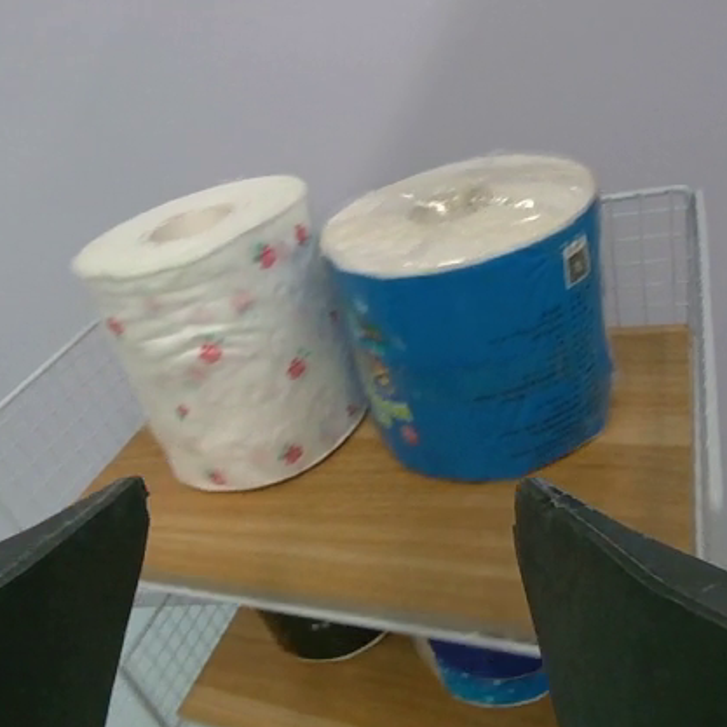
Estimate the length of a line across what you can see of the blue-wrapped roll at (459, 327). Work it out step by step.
Physical size ≈ 9.6 cm
Endpoints: (358, 357), (599, 287)
Apparent size = √((599 - 358)² + (357 - 287)²) = 251 px
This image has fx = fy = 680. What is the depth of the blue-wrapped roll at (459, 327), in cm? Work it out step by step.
Depth = focal length × physical size / apparent size = 680 × 9.6 / 251 = 26.0 cm
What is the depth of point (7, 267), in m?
0.637
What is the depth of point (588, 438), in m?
0.284
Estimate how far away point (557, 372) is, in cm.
26.1
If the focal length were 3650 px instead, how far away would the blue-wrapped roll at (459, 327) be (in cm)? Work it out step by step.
Depth = focal length × physical size / apparent size = 3650 × 9.6 / 251 = 139.6 cm
